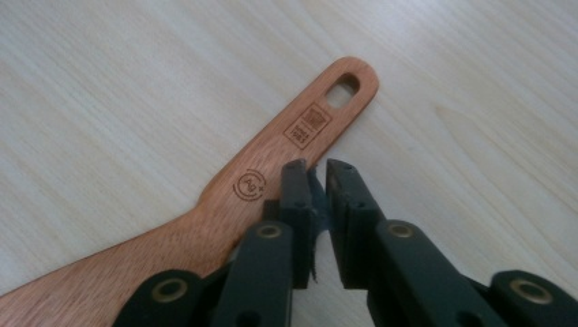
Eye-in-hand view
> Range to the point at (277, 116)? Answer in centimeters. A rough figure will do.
13 cm
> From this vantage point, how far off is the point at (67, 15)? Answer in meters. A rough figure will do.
0.12 m
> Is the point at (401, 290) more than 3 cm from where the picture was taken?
yes
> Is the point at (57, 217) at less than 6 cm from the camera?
no
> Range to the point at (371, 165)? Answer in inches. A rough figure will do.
5 in
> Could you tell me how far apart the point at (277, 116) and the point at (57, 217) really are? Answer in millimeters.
89 mm
